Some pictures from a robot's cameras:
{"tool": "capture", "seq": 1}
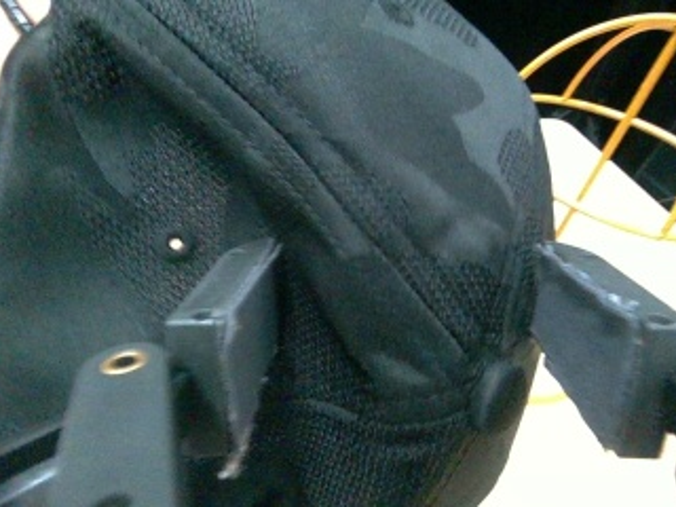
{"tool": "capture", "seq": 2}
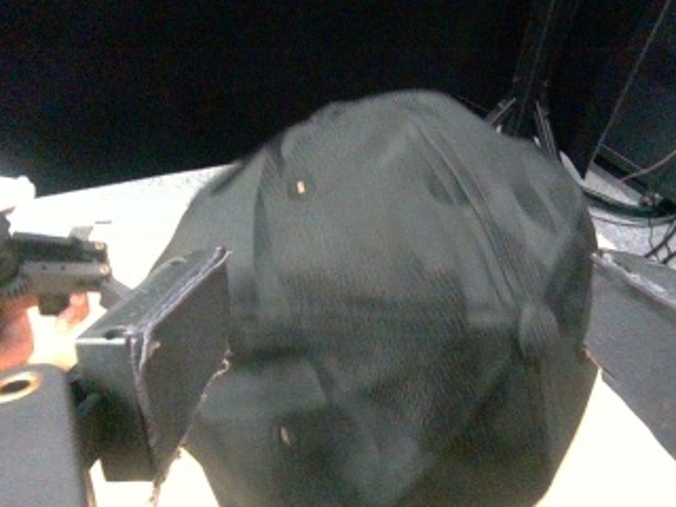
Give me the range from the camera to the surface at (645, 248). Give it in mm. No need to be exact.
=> 1372 millimeters
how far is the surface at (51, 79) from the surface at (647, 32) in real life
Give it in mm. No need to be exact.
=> 1416 millimeters
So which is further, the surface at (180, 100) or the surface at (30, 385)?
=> the surface at (180, 100)
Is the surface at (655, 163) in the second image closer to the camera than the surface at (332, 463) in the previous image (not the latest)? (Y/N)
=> N
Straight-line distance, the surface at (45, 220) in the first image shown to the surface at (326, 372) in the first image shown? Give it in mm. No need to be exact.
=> 65 millimeters
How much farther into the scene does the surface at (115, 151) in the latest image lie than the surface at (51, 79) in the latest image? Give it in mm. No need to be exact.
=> 169 millimeters
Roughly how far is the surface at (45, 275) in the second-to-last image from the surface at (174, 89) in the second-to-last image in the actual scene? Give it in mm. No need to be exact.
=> 47 millimeters
